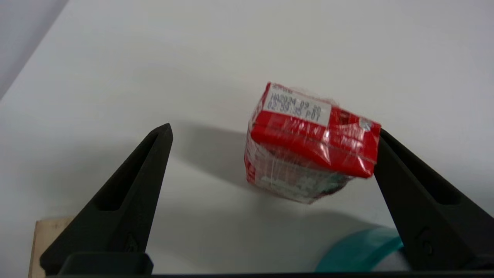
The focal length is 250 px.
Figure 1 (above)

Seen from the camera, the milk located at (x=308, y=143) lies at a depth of 0.092 meters.
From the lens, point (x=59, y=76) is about 0.210 meters away.
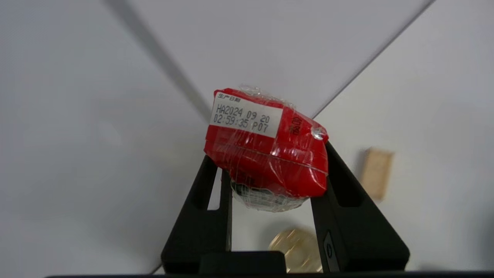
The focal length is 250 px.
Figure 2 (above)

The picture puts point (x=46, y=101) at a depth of 0.450 meters.
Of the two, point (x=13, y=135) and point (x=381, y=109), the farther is point (x=13, y=135).
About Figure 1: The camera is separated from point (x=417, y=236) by 0.081 meters.
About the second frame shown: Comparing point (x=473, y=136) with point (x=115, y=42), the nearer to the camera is point (x=473, y=136).
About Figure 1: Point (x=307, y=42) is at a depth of 0.210 meters.
